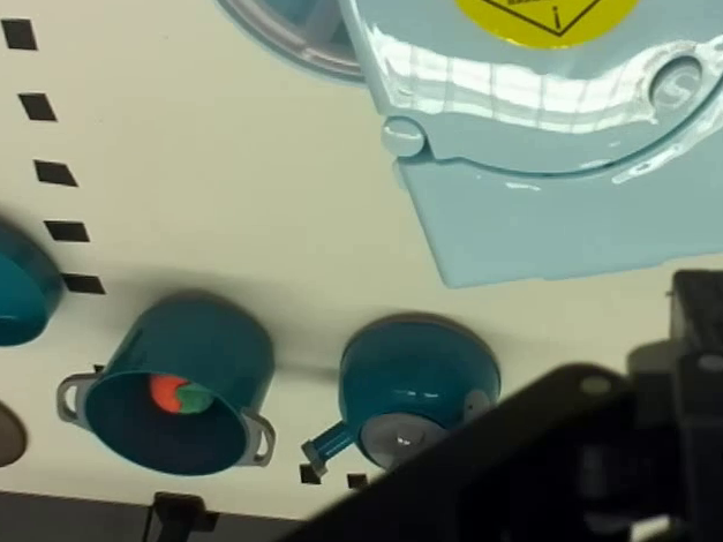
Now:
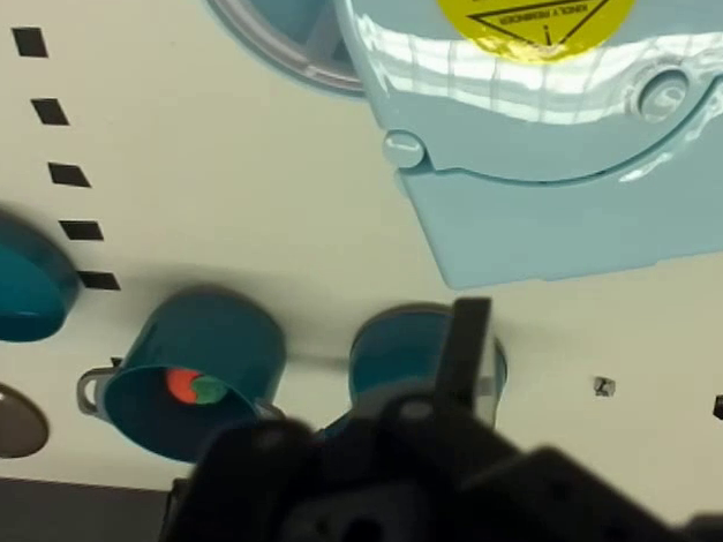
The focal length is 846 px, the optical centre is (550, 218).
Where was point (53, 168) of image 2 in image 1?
[39, 166]
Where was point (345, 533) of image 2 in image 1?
on the gripper
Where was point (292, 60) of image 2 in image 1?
[289, 42]
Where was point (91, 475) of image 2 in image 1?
[69, 487]
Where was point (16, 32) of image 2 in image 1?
[5, 24]
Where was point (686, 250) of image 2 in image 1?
[694, 249]
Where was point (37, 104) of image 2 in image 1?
[24, 99]
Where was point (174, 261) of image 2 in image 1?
[161, 264]
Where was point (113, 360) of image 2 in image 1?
[95, 366]
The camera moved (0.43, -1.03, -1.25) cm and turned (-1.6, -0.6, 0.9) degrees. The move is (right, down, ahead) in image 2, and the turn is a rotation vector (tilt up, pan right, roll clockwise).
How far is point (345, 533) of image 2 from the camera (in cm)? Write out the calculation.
In image 1: it moves with the camera, so can't triangulate
Estimated depth ≈ 11.4 cm
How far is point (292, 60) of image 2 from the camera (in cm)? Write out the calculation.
In image 1: (289, 42)
Lens distortion: small
With the camera's turn undone = (289, 42) rotated by (1.6, 0.6, -0.9) degrees = (294, 22)
Parallax in y = 22 - 60 = -38 px
Pixels from centre = 22 - 218 = -196 px
Depth = (focal length · move down - pixels from centre · move ahead) / parallax = (846 · (-1.03) - (-196) · (-1.25)) / (-38) = (-871.38 - 245) / (-38) = -1116.38 / (-38) = 29.4 cm
